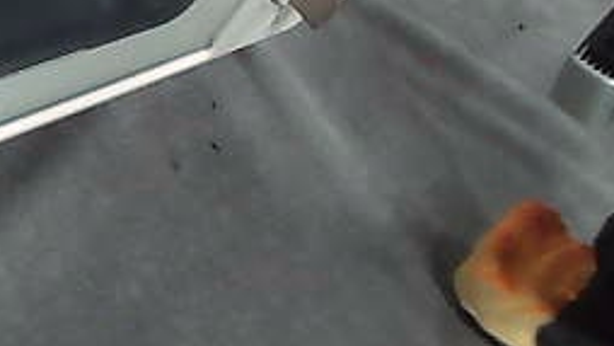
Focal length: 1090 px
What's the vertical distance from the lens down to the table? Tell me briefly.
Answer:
The lens's height over the table is 35.1 cm.
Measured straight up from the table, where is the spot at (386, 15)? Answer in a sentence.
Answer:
Measured up from the table, the spot at (386, 15) is at 0.0 cm.
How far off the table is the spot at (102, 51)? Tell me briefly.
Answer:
The spot at (102, 51) is 5.9 cm above the table.
